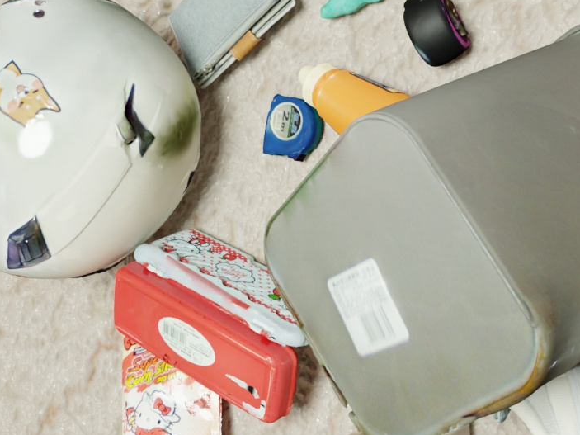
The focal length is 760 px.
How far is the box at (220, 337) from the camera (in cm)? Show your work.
Opposite edges: (115, 275), (296, 389)
Actual size ≈ 19.3 cm
Size in pixels = √((296 - 115)² + (389 - 275)²) = 214 px
Depth = focal length × actual size / size in pixels = 760 × 19.3 / 214 = 68.5 cm
